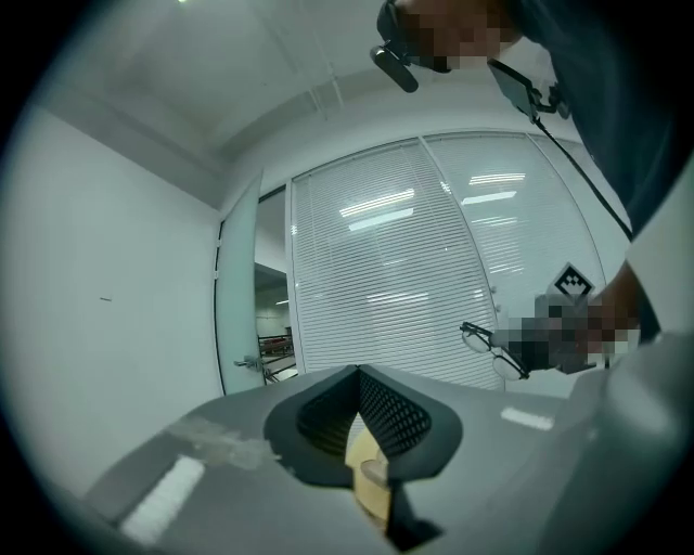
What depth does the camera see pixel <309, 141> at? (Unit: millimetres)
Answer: 1217
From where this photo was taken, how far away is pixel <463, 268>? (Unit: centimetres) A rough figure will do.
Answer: 77
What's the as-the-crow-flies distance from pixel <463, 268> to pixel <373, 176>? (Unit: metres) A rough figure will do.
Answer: 0.83
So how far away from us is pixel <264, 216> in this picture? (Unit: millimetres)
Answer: 1420
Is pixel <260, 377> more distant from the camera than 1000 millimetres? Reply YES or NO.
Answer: NO
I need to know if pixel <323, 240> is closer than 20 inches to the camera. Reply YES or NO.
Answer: NO
